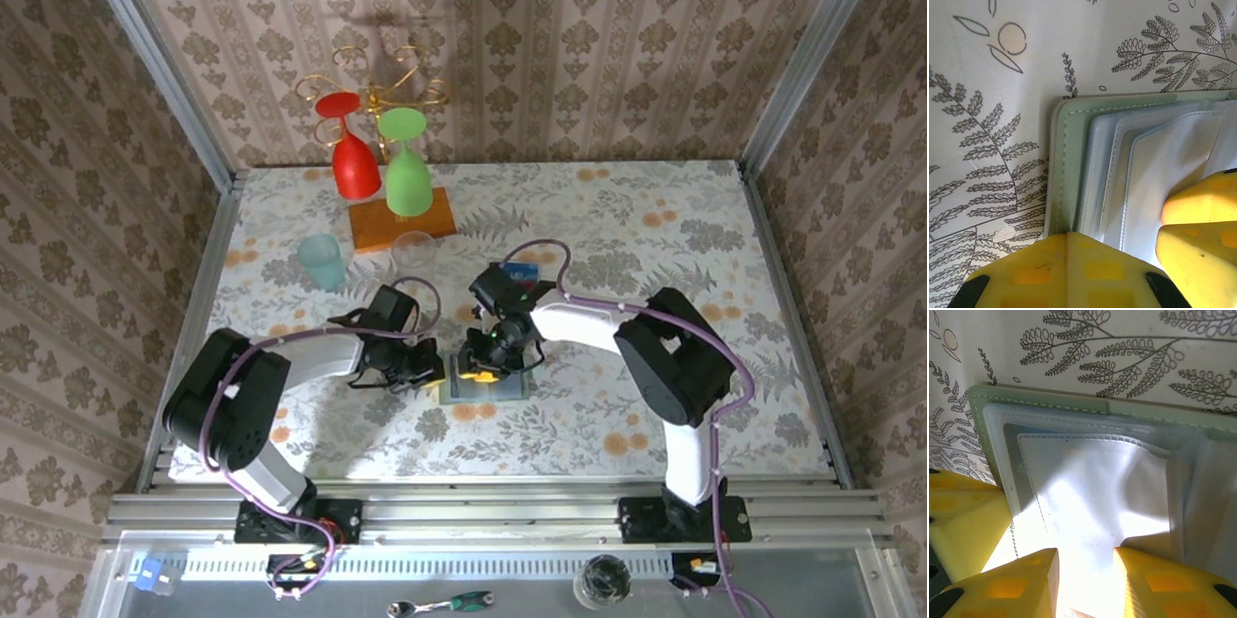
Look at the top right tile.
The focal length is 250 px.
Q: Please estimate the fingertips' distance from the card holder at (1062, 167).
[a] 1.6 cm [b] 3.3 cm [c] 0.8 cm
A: [b]
